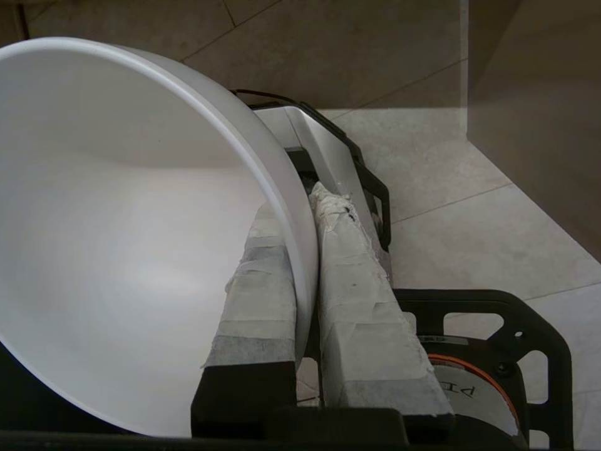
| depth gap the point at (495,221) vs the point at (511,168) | 50.2 cm. |
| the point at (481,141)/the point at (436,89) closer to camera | The point at (481,141). |
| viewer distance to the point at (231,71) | 113.2 cm. |
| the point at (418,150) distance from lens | 110.6 cm. |
